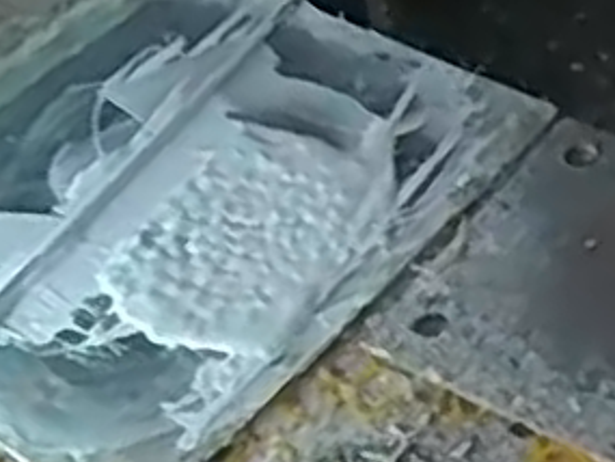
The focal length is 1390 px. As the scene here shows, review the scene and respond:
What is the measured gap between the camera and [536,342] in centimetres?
67.1

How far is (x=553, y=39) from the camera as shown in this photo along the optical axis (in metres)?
1.905

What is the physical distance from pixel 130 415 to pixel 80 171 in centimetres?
18.5

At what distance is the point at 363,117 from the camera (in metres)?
0.813

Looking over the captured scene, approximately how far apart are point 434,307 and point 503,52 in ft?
4.110

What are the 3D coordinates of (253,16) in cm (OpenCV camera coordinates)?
(-3.2, -13.5, 90.9)

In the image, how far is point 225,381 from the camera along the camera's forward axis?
69.8 centimetres

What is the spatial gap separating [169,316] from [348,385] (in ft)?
0.351

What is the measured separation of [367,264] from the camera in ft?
2.412

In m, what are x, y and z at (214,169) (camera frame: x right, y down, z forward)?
(-0.051, -0.034, 0.810)

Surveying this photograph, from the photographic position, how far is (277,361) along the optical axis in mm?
701

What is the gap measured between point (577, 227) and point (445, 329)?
94 mm

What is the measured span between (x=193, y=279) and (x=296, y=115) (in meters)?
0.134

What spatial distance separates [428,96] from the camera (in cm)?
81.6

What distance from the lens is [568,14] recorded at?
6.253ft

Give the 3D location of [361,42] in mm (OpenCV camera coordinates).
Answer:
(34, -115, 869)

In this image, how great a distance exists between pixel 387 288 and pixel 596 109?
1.192 meters

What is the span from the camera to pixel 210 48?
0.896m
